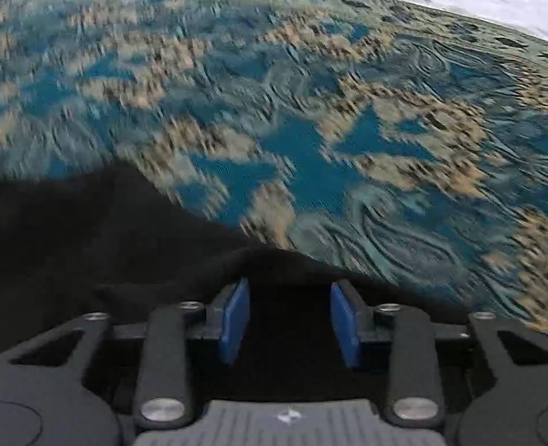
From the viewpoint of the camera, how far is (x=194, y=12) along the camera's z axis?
0.398 m

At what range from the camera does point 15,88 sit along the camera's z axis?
1.042ft

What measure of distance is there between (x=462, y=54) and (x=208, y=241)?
303 mm

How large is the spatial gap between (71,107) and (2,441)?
0.295 metres

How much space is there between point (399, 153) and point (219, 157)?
0.364 ft

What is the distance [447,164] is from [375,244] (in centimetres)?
8.1

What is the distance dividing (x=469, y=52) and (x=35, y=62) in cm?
41.2

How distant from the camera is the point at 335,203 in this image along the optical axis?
23.3 cm

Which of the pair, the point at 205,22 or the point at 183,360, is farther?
the point at 205,22

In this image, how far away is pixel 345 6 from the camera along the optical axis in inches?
16.03

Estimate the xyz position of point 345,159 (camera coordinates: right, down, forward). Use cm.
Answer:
(4.3, -3.8, 25.6)

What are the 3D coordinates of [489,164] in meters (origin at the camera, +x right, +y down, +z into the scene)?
(0.138, -0.036, 0.254)

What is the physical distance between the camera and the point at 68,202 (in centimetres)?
20.0

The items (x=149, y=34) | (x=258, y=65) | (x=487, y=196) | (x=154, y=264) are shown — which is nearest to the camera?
(x=154, y=264)

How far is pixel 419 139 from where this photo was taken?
0.268 meters

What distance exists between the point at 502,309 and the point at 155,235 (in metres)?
0.169

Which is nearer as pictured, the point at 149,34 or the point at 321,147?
the point at 321,147

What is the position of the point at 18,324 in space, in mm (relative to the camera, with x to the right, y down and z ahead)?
(-108, 45, 157)

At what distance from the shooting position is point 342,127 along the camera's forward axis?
0.907 ft

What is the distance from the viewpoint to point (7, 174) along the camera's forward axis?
24.7cm

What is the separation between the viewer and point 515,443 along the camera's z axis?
0.156 ft

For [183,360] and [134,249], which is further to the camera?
[134,249]

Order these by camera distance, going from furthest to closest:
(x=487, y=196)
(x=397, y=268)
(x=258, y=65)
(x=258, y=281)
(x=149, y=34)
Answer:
1. (x=149, y=34)
2. (x=258, y=65)
3. (x=487, y=196)
4. (x=397, y=268)
5. (x=258, y=281)
